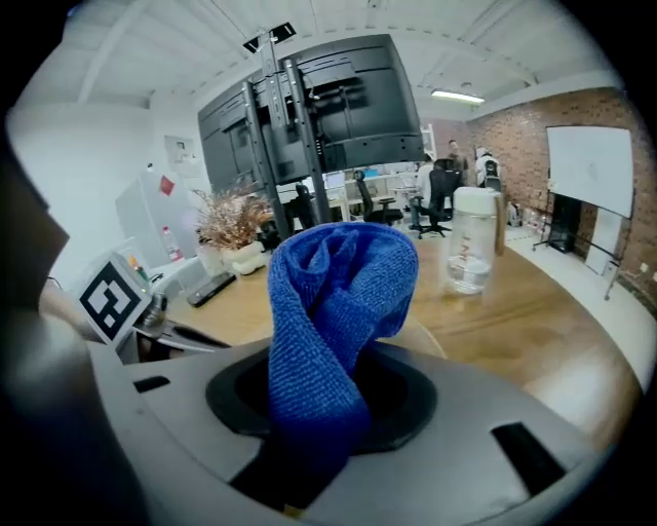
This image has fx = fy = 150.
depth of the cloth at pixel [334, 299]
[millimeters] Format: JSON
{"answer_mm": 83}
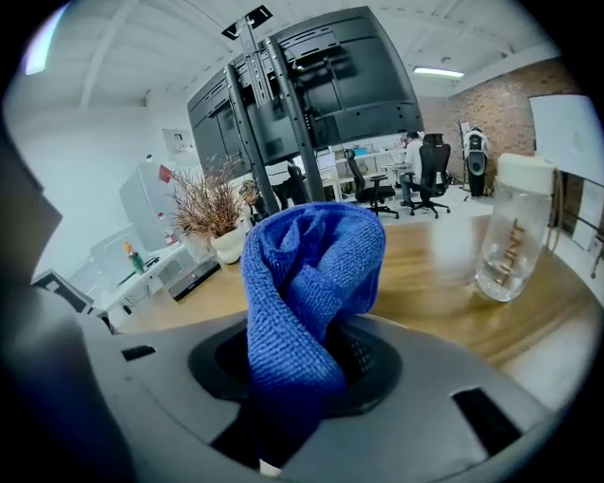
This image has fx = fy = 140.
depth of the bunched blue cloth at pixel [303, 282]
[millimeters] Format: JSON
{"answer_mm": 84}
